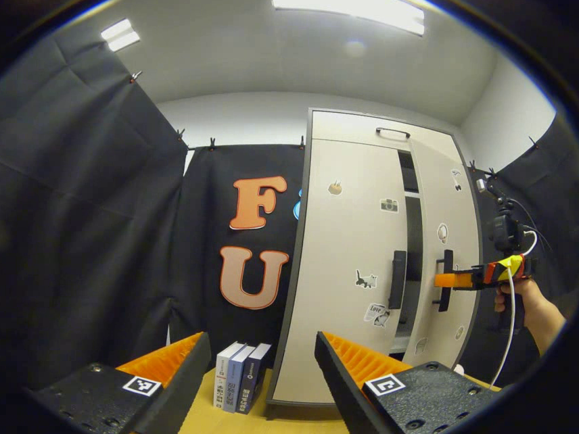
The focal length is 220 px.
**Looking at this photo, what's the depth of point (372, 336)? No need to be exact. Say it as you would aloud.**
sixteen inches

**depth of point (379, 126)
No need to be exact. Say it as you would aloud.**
twenty-four inches

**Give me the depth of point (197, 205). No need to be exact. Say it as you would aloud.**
forty-two inches

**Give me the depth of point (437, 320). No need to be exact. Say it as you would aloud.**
fifteen inches

